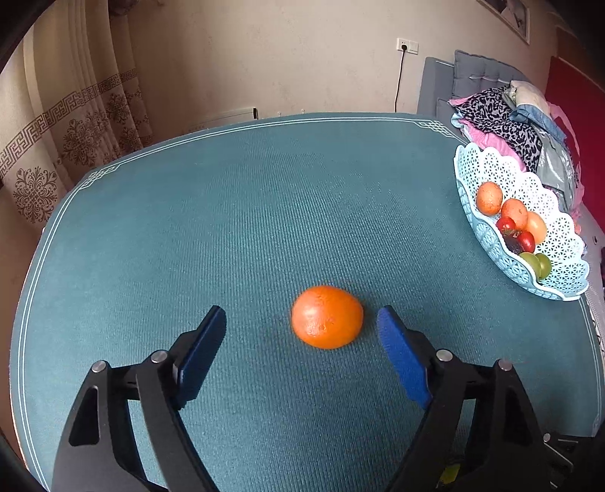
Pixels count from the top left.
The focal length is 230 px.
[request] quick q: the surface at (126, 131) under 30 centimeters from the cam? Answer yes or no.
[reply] No
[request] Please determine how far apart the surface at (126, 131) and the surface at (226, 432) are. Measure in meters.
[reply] Around 1.00 meters, point to point.
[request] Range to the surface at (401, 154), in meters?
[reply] Maybe 0.29 meters.
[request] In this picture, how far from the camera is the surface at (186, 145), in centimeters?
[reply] Roughly 31 centimeters.
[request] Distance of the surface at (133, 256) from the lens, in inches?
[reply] Around 7 inches.
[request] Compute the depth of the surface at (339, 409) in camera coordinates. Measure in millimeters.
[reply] The depth is 113 millimeters.
